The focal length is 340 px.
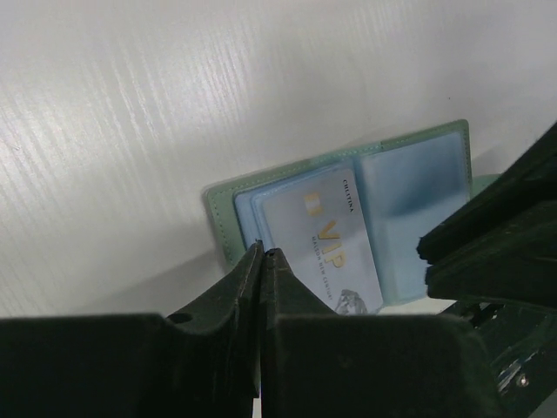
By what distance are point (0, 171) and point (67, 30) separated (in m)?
0.060

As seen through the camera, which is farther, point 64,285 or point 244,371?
point 64,285

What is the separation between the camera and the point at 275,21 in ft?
0.545

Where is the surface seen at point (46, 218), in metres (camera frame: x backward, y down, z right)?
(-0.136, 0.002, -0.095)

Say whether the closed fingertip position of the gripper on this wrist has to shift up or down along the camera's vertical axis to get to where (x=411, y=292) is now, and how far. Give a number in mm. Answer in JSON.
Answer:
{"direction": "down", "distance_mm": 28}

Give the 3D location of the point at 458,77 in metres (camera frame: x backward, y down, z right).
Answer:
(-0.222, -0.089, 0.117)

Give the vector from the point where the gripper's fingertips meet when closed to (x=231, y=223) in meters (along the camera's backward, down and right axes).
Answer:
(-0.017, -0.014, -0.018)

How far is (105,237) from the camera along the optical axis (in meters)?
0.146

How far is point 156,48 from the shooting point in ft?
0.477

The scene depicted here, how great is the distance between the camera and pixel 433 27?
0.684 feet

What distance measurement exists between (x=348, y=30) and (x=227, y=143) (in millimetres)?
93

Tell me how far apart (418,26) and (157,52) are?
15.4 centimetres

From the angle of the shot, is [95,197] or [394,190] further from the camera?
[394,190]

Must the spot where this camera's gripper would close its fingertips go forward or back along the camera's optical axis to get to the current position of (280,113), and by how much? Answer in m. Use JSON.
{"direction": "forward", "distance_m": 0.024}

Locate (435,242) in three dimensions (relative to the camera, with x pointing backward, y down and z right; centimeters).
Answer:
(-14.3, 1.2, 6.5)

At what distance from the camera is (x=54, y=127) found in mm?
134

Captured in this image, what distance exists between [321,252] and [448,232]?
65 millimetres

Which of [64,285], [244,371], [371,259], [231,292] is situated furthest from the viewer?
[371,259]

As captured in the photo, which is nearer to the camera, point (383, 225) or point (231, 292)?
point (231, 292)

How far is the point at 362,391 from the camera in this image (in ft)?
0.094

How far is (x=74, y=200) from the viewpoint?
0.459 feet

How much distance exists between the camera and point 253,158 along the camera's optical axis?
6.70 inches

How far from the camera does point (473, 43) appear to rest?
22.5cm

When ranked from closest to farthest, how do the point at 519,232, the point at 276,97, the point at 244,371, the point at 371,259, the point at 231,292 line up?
the point at 244,371
the point at 231,292
the point at 519,232
the point at 276,97
the point at 371,259

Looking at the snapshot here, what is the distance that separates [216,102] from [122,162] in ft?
0.165

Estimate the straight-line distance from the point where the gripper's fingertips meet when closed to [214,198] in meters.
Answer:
0.039

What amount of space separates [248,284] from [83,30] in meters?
0.122
